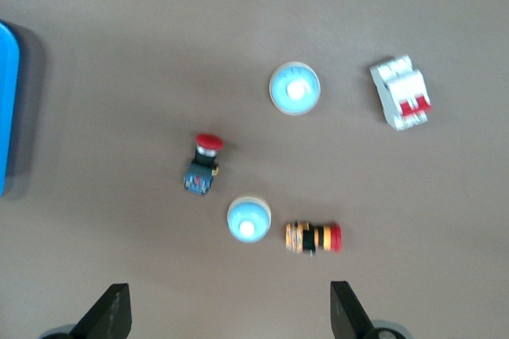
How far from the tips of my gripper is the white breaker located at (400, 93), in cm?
Approximately 30.4 cm.
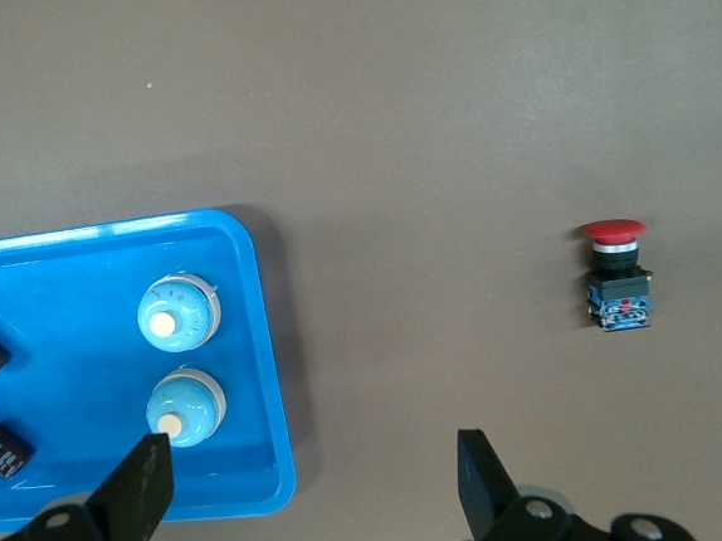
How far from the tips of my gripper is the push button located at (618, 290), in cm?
Approximately 28.0 cm.
